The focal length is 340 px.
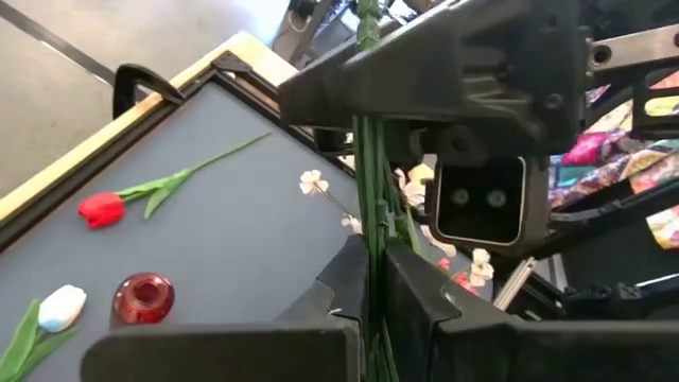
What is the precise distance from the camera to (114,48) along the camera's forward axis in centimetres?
155.6

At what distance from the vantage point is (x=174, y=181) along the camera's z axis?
19.55 inches

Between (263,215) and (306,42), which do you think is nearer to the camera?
(263,215)

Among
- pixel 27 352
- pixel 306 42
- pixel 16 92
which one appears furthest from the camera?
pixel 306 42

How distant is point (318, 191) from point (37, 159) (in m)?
1.17

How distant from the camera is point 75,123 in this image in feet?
4.28

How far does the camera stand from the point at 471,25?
9.5 centimetres

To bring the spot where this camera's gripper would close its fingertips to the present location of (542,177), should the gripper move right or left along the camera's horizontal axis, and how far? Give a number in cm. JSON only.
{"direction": "right", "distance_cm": 7.3}

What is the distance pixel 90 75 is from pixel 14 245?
1.39 m

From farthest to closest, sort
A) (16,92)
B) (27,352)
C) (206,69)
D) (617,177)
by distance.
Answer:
(617,177) > (16,92) > (206,69) > (27,352)

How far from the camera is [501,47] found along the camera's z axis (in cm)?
10.3

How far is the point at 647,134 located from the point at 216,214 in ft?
1.63

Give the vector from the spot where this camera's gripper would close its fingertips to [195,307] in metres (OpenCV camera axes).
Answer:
(-0.199, 0.126, 0.329)

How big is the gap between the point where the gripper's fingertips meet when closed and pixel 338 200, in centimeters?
54.7

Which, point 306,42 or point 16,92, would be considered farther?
point 306,42

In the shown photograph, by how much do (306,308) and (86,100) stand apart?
171.5 cm

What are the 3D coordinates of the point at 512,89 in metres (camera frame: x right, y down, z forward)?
(0.055, -0.034, 0.110)

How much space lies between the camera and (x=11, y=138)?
3.833 ft

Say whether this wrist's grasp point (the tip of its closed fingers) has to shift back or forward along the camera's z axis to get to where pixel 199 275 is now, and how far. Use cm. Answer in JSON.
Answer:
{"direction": "forward", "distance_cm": 35.1}

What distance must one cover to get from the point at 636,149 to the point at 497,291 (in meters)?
2.46

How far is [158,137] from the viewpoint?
527mm

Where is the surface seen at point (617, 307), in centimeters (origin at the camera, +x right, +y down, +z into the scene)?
(59.9, 24.6, 73.9)

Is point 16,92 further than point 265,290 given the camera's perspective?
Yes

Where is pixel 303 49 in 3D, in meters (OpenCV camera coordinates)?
(-0.232, -0.863, 2.039)

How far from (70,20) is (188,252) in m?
1.68

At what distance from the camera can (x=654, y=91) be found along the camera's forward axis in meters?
0.12

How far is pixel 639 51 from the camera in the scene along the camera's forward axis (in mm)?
120
